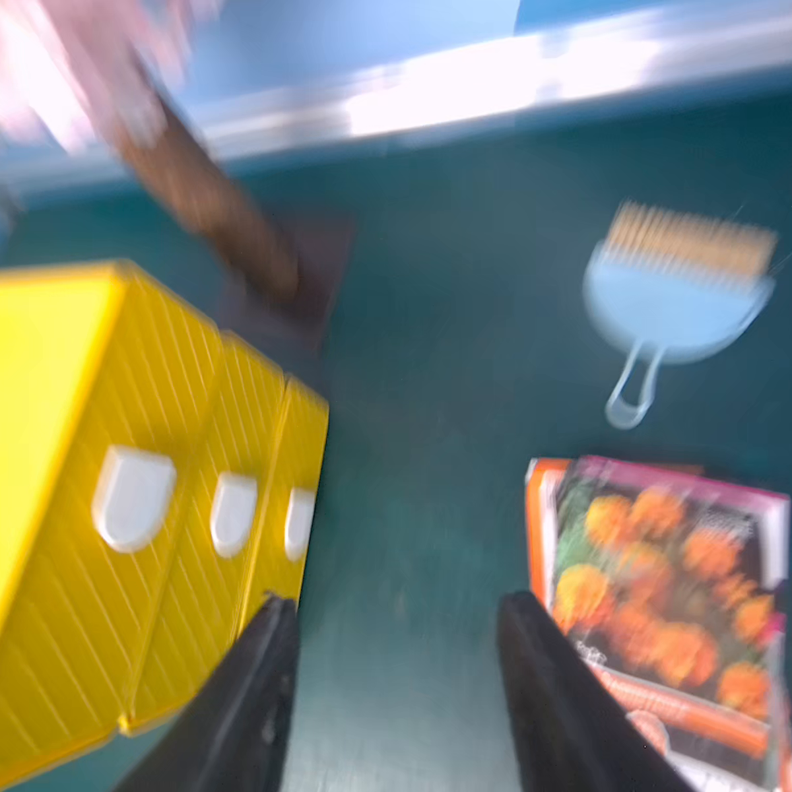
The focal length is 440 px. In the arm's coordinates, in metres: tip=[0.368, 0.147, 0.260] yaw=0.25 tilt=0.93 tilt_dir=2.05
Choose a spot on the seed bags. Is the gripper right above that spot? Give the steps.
Seed bags: pixel (666, 604)
Going straight down, the gripper lands at: (496, 611)
Gap right in the image ≈ 0.102 m
Gap up in the image ≈ 0.006 m
Image right, in the arm's axes = (cos(yaw), sin(yaw)) = (cos(0.25), sin(0.25)) = (0.969, 0.247)
Image up, in the arm's axes = (-sin(yaw), cos(yaw)) = (-0.247, 0.969)
Move = gap right · image right + gap up · image up = 0.102 · (0.969, 0.247) + 0.006 · (-0.247, 0.969) = (0.097, 0.031) m
Target = tip + move = (0.368, 0.147) + (0.097, 0.031) = (0.465, 0.178) m
Distance to move = √(0.097² + 0.031²) = 0.102 m
Lined up (within 0.02 m)? 0.102 ≥ 0.02, so no
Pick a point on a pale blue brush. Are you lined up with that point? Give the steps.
Pale blue brush: pixel (672, 309)
Going straight down, the gripper lands at: (496, 611)
Gap right in the image ≈ 0.151 m
Gap up in the image ≈ 0.198 m
Image right, in the arm's axes = (cos(yaw), sin(yaw)) = (cos(0.25), sin(0.25)) = (0.969, 0.247)
Image up, in the arm's axes = (-sin(yaw), cos(yaw)) = (-0.247, 0.969)
Move = gap right · image right + gap up · image up = 0.151 · (0.969, 0.247) + 0.198 · (-0.247, 0.969) = (0.097, 0.229) m
Target = tip + move = (0.368, 0.147) + (0.097, 0.229) = (0.465, 0.376) m
Distance to move = √(0.097² + 0.229²) = 0.249 m
Lined up (within 0.02 m)? 0.249 ≥ 0.02, so no
